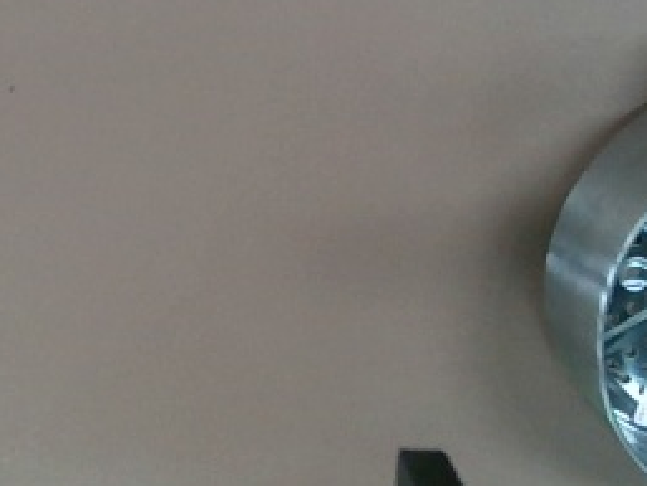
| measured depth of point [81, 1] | 505 millimeters. |
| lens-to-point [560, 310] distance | 583 millimeters. |
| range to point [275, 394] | 605 millimeters. |
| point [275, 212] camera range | 564 millimeters. |
